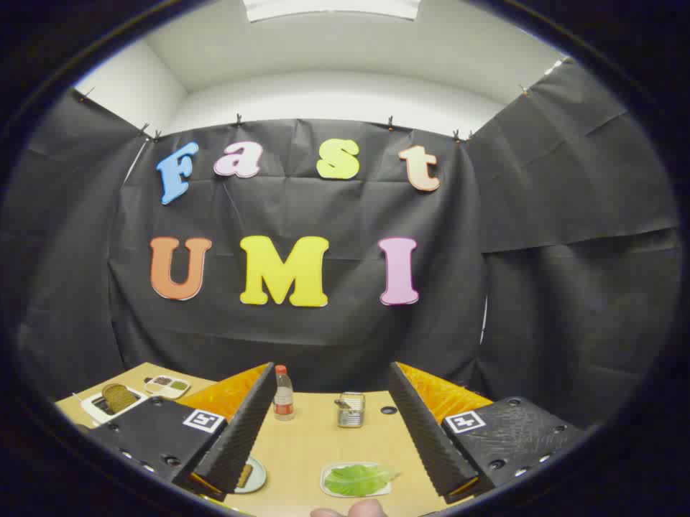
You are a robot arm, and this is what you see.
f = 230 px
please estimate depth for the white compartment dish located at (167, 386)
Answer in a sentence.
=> The white compartment dish located at (167, 386) lies at roughly 507 mm from the camera.
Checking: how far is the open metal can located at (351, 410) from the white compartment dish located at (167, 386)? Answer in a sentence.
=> Between the open metal can located at (351, 410) and the white compartment dish located at (167, 386), the distance is 665 mm.
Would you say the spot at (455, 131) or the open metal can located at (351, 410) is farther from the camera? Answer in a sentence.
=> From the camera's viewpoint, the farther of the spot at (455, 131) and the open metal can located at (351, 410) is the spot at (455, 131).
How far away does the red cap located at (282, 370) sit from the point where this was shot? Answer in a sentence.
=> The image puts the red cap located at (282, 370) at a depth of 561 mm.
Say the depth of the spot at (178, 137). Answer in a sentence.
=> From the viewpoint of this photo, the spot at (178, 137) is 870 mm away.
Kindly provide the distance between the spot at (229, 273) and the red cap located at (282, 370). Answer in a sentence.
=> In the real scene, the spot at (229, 273) and the red cap located at (282, 370) are separated by 508 mm, point to point.
